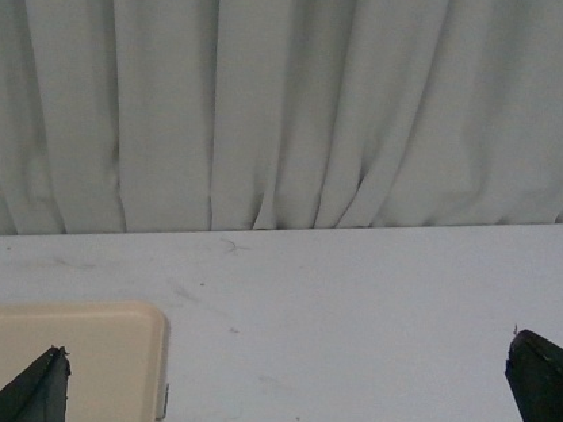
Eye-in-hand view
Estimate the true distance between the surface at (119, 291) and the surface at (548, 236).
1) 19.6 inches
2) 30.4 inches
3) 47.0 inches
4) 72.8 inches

1

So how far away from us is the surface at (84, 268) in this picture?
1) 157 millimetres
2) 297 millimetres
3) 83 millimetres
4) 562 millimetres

4

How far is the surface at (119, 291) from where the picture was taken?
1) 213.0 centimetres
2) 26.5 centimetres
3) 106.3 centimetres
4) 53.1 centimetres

4

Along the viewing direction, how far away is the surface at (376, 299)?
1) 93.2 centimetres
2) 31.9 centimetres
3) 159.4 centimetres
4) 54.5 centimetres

4

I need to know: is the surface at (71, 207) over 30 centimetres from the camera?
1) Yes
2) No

1

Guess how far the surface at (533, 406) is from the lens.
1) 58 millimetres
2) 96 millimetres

2

